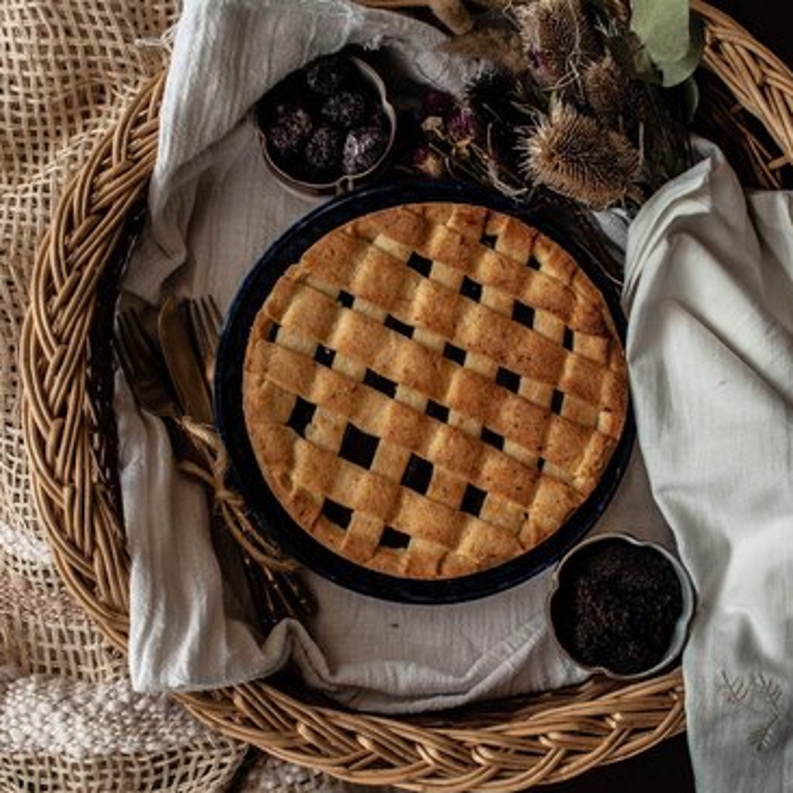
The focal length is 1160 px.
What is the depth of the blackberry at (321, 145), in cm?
103.7
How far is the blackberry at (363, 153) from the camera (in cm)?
103.1
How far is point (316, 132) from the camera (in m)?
1.039
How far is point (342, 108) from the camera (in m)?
1.033
